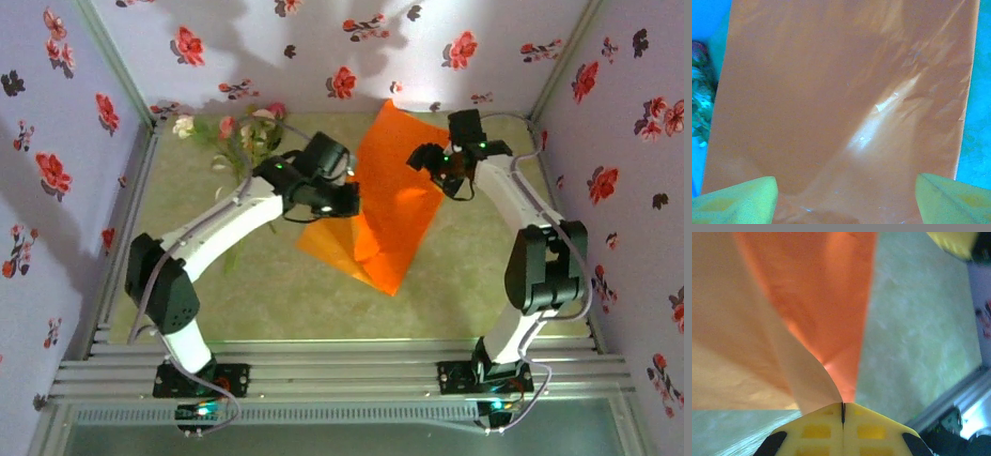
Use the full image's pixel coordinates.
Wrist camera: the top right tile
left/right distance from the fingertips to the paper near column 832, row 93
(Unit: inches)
Left 0.7 in.
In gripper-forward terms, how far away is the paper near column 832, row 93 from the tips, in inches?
7.3 in.
